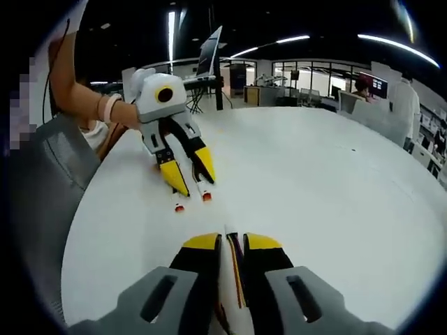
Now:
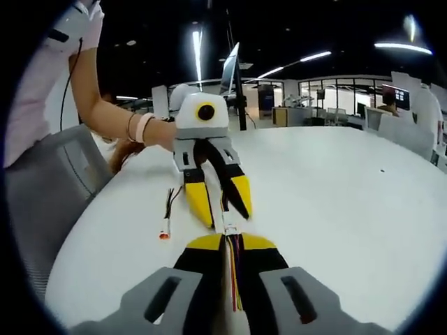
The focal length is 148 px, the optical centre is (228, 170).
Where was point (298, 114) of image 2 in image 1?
[270, 93]
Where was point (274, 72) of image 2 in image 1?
[248, 52]
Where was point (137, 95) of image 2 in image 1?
[107, 79]
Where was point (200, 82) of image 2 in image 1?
[171, 62]
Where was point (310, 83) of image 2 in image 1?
[284, 64]
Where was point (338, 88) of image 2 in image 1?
[313, 71]
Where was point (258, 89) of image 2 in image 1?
[230, 68]
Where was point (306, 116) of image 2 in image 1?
[278, 95]
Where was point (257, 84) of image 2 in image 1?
[229, 63]
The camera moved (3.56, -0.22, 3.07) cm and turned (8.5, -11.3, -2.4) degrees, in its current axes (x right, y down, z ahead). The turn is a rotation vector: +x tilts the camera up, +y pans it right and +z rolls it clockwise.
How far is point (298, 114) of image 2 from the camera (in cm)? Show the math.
Same point in image 1: (270, 93)
Lens distortion: too large to triangulate
Depth ≈ 442.5 cm
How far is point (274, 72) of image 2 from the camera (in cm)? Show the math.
Same point in image 1: (248, 52)
Lens distortion: too large to triangulate
Depth ≈ 484.9 cm
